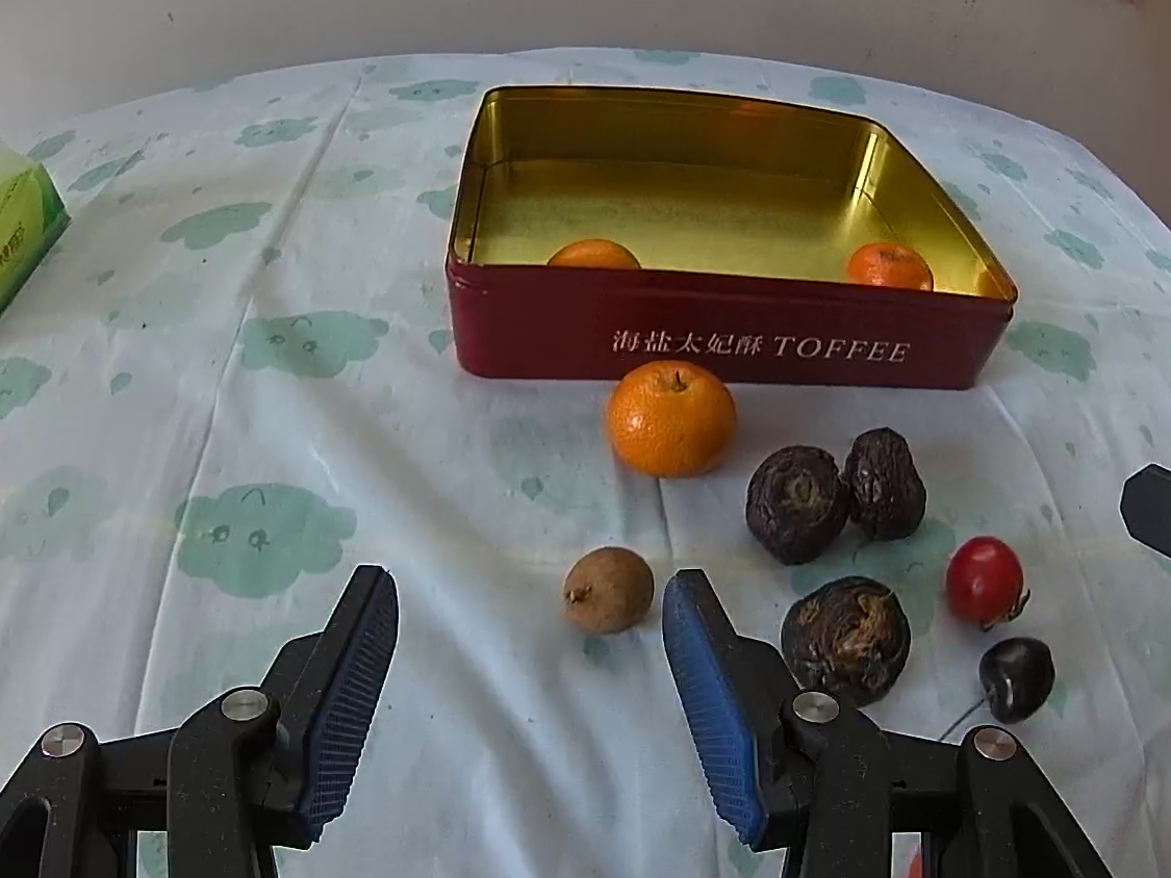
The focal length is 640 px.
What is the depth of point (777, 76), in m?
0.471
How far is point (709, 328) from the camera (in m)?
0.222
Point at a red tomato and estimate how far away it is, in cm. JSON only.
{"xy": [984, 577], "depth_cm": 16.0}
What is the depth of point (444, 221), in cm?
31.7
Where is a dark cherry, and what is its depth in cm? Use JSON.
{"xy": [1018, 680], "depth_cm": 13.9}
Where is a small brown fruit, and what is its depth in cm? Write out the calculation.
Pixel: (609, 591)
Endpoints: (608, 546), (608, 635)
Apparent span = 635 - 546 = 89 px
True span ≈ 2.5 cm
Depth = focal length * true span / apparent span = 640 * 2.5 / 89 = 18.0 cm
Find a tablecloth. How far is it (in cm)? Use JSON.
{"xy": [107, 543], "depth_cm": 19.5}
